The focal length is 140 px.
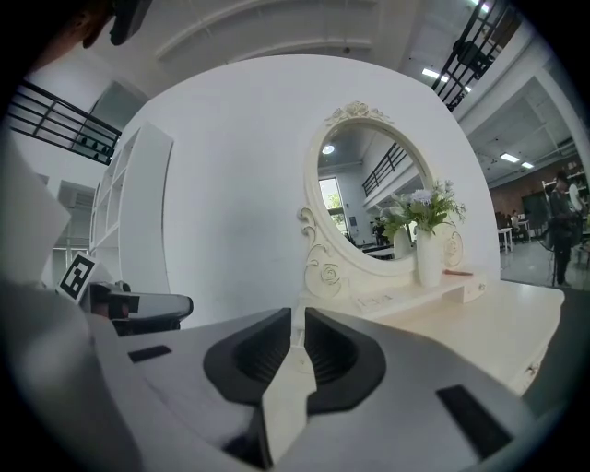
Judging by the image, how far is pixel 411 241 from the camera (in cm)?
45.2

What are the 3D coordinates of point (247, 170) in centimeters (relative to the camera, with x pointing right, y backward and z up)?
(-20.8, -53.8, 28.7)

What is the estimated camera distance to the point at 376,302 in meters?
0.33

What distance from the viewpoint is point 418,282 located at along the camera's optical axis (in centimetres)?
37.5

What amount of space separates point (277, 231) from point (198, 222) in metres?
0.38

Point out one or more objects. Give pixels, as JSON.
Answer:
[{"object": "oval mirror", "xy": [369, 198]}]

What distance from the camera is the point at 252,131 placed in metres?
0.55

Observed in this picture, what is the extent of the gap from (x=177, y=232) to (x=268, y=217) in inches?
19.43

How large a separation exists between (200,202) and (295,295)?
58.2 centimetres

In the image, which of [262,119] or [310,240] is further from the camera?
[262,119]

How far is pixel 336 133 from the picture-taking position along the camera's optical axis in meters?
0.47

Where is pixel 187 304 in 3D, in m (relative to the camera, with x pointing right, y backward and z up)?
(-0.137, -0.138, -0.084)

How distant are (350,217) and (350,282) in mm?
232

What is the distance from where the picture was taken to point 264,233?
0.51 metres

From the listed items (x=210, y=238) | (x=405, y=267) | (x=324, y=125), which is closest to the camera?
(x=405, y=267)

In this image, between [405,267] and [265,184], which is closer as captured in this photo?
[405,267]

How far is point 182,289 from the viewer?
21.47 inches

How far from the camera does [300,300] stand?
442 mm
